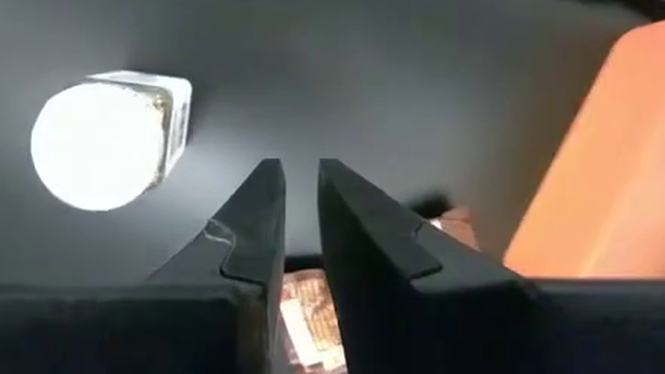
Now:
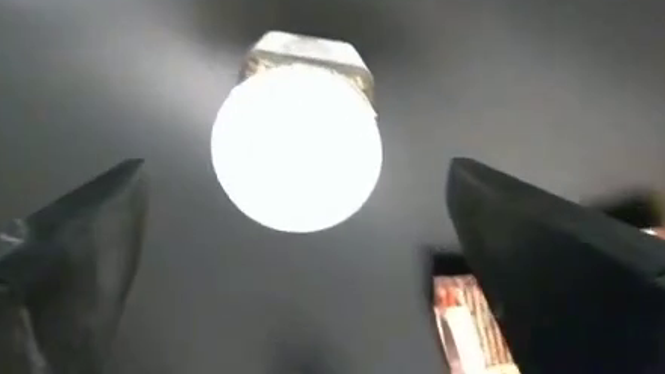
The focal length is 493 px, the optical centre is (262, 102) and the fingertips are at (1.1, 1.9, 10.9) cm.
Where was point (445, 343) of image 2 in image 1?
[285, 335]
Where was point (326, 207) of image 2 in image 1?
[118, 190]
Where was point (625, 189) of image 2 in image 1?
[429, 182]
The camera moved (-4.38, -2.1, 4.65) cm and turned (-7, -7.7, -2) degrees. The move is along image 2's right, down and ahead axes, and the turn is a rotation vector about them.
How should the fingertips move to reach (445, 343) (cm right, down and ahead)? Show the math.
In image 1: (285, 335)
Lens distortion: small
Corrected for the turn = (285, 335) rotated by (7, 7.7, 2) degrees = (343, 269)
Shift in x = 343 - 445 = -102 px
Pixels from centre = 343 - 262 = 81 px
Depth = (focal length · move right - pixels from centre · move ahead) / shift = (493 · (-4.38) - 81 · 4.65) / (-102) = (-2159.34 - 376.65) / (-102) = -2535.99 / (-102) = 24.9 cm
Right of the camera ≈ 9.4 cm
Down from the camera ≈ 12.3 cm
From the fingertips = (right, down, depth) - fingertips = (9.4, 12.3, 24.9) - (1.1, 1.9, 10.9) = (8.3, 10.4, 14.0) cm
Is that point where the fingertips would close? no
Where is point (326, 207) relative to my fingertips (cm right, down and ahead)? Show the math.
In image 1: (118, 190)
Lens distortion: small
Corrected for the turn = (118, 190) rotated by (7, 7.7, 2) degrees = (187, 123)
Shift in x = 187 - 326 = -139 px
Pixels from centre = 187 - 262 = -75 px
Depth = (focal length · move right - pixels from centre · move ahead) / shift = (493 · (-4.38) - (-75) · 4.65) / (-139) = (-2159.34 - (-348.75)) / (-139) = -1810.59 / (-139) = 13.0 cm
Right of the camera = (x - centre x) · depth / focal length = (326 - 262) · 13.0 / 493 = 1.7 cm
Down from the camera = (y - centre y) · depth / focal length = (207 - 102) · 13.0 / 493 = 2.8 cm
From the fingertips = (right, down, depth) - fingertips = (1.7, 2.8, 13.0) - (1.1, 1.9, 10.9) = (0.6, 0.9, 2.1) cm
Is that point where the fingertips would close? no
